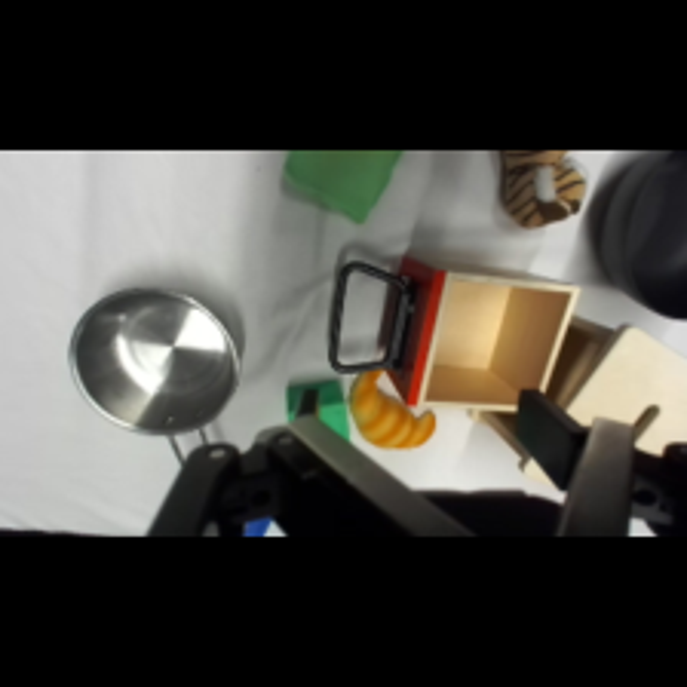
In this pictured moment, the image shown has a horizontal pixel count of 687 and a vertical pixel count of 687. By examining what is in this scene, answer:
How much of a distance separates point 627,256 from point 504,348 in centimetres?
12.9

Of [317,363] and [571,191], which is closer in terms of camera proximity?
[571,191]

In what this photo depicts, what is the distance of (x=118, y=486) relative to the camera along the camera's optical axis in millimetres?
398

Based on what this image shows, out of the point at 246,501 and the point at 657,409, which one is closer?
the point at 246,501

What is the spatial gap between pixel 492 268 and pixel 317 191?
0.186m

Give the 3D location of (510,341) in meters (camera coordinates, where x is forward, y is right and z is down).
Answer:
(0.365, 0.163, -0.006)

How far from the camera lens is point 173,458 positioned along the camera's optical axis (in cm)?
39.7

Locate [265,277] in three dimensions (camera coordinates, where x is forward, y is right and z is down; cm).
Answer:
(34.7, -7.4, -6.6)

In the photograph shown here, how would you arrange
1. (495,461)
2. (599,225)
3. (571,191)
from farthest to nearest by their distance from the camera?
(495,461), (599,225), (571,191)

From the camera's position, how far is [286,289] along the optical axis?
1.161ft

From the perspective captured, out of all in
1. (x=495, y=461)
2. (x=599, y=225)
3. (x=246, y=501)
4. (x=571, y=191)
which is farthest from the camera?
(x=495, y=461)

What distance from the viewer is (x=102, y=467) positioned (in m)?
0.388

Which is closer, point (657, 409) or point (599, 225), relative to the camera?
point (657, 409)

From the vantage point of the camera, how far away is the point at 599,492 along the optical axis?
0.256 feet

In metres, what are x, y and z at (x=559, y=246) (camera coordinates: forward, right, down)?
(0.381, 0.220, -0.104)

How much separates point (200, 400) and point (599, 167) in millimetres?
447

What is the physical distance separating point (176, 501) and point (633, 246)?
46.9 cm

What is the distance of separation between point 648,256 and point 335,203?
13.11 inches

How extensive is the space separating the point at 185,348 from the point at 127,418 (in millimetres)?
80

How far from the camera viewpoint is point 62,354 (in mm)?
344

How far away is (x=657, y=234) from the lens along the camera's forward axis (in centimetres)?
38.2

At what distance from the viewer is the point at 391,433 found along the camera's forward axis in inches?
15.70

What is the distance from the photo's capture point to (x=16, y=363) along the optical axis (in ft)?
1.117
